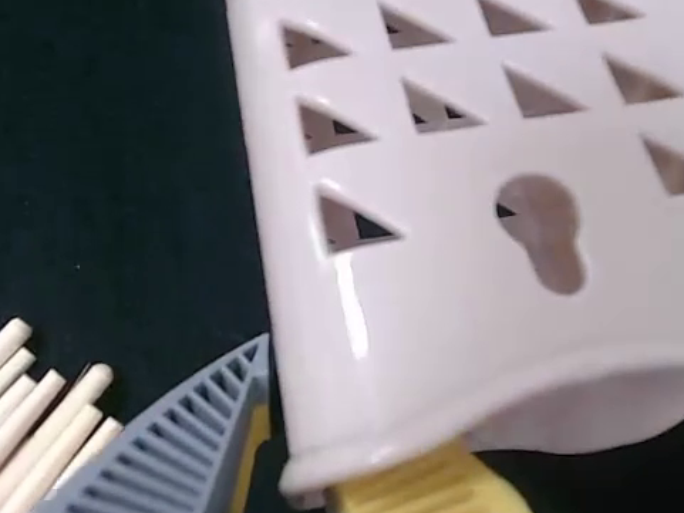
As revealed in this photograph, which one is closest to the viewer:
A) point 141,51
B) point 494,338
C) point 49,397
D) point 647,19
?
point 494,338

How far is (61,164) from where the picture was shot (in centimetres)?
16.9

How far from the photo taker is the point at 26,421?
0.448ft

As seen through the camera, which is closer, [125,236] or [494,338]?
[494,338]

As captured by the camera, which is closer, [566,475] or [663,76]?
[663,76]

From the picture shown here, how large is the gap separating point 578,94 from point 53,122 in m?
0.137

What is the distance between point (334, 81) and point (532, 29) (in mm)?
35

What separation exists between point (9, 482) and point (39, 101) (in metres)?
0.101

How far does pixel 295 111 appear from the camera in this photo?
0.324ft

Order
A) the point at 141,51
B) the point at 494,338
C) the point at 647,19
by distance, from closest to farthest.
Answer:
1. the point at 494,338
2. the point at 647,19
3. the point at 141,51

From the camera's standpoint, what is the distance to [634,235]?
87 millimetres

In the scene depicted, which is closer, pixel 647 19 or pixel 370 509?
pixel 370 509

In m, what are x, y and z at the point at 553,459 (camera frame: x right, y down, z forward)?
(0.047, 0.045, 0.146)

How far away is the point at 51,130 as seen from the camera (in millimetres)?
173

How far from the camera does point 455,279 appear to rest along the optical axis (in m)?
0.084

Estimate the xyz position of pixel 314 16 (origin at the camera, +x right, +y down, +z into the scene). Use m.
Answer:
(-0.004, -0.040, 0.107)

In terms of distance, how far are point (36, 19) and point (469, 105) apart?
151mm

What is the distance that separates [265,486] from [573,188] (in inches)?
3.60

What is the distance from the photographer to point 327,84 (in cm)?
10.0

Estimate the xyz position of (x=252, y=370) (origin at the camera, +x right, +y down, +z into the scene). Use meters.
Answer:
(-0.016, 0.020, 0.115)

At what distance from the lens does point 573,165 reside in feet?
0.302

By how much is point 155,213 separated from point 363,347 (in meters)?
0.099

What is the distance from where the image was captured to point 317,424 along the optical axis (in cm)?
8.3
